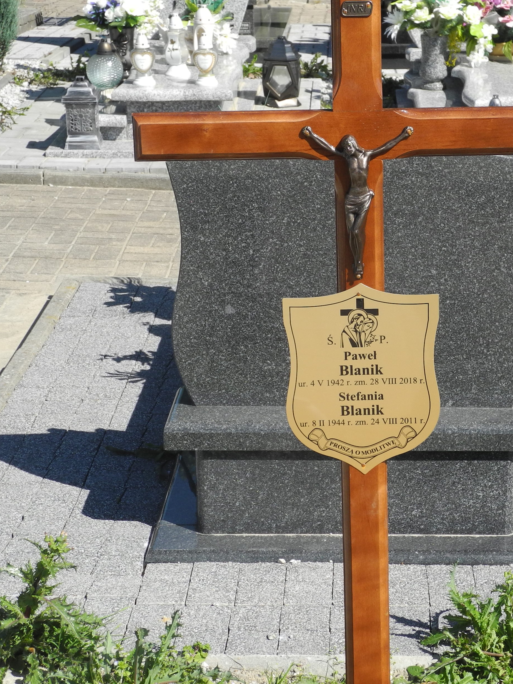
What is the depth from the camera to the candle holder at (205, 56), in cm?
787.0
